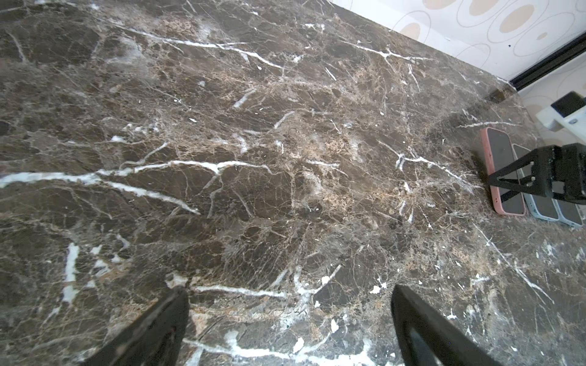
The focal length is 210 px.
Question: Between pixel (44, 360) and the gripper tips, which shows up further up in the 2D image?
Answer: The gripper tips

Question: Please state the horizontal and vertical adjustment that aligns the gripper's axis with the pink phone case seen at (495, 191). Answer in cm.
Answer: Right 35.5 cm; down 8.1 cm

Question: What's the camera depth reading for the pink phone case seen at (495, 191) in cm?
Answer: 35.1 cm

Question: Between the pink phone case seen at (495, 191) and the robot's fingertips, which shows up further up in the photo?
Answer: The pink phone case seen at (495, 191)

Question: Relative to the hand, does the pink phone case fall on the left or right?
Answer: Right

